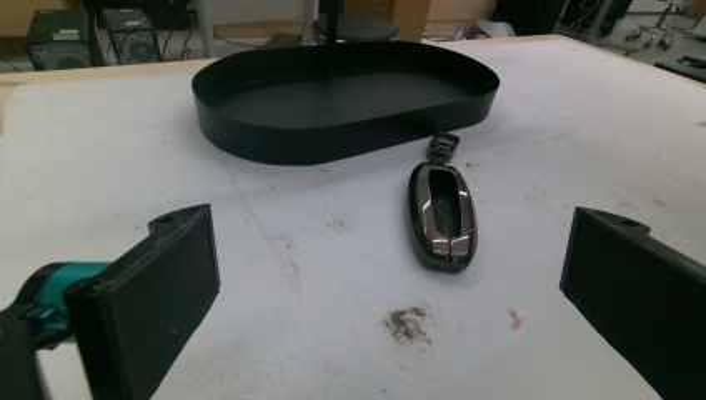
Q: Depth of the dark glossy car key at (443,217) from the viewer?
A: around 8.5 inches
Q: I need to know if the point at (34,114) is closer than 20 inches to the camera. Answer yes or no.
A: yes
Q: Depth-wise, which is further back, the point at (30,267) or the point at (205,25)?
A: the point at (205,25)
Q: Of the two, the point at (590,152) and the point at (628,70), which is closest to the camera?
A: the point at (590,152)
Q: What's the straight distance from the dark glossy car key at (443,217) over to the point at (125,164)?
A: around 8.4 inches
